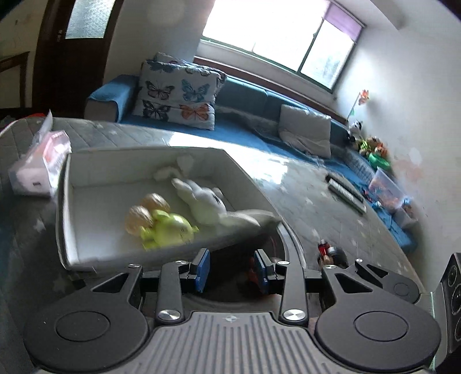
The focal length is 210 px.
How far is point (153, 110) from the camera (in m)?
1.30
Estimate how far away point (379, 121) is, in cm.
190.9
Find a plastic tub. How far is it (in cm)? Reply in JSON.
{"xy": [391, 196], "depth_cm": 155.3}
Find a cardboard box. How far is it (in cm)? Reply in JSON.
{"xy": [104, 182], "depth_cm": 29.9}
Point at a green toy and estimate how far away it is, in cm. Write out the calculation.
Location: (172, 229)
Edge pixels: (140, 231), (190, 224)
Apparent span = √((190 − 140)² + (231 − 224)²) = 50 px
Real span ≈ 5.9 cm
Distance = focal length × real span ÷ apparent span = 210 × 5.9 ÷ 50 = 24.8 cm
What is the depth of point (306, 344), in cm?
4.7
